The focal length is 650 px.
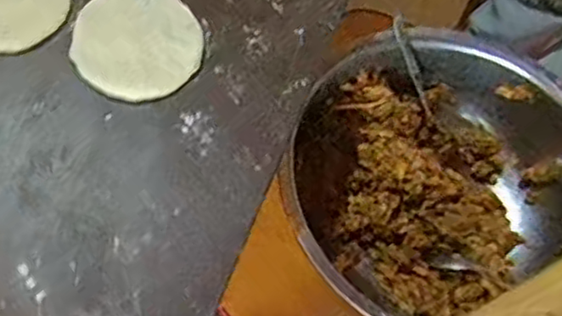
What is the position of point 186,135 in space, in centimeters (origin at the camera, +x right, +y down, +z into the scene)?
(-7.0, -1.7, 47.5)

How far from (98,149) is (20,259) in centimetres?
9.7

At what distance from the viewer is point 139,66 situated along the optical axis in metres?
0.486

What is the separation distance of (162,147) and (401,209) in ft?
0.862

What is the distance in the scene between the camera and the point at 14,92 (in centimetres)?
46.2

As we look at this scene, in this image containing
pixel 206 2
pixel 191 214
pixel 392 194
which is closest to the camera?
pixel 191 214

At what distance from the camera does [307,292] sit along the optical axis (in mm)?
616

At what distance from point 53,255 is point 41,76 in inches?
5.60

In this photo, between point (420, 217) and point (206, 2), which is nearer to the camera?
point (206, 2)

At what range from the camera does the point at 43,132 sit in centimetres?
45.4

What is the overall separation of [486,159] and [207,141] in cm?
34.7

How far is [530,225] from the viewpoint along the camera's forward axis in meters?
0.677

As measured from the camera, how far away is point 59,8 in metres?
0.495

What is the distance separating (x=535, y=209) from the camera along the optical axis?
26.76 inches

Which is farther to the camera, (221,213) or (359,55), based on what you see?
(359,55)

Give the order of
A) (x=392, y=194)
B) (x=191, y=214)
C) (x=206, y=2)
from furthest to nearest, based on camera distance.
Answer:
(x=392, y=194)
(x=206, y=2)
(x=191, y=214)

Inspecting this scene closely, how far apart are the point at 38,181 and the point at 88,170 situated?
0.037 meters

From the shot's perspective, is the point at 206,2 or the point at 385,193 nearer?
the point at 206,2

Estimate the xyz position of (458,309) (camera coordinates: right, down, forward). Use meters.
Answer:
(0.150, 0.134, 0.634)

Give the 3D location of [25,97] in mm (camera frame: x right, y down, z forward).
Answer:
(-192, -46, 462)

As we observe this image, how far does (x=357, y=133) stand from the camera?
26.04 inches

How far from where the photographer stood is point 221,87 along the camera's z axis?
49.4cm

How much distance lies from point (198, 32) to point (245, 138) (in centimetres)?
9.3
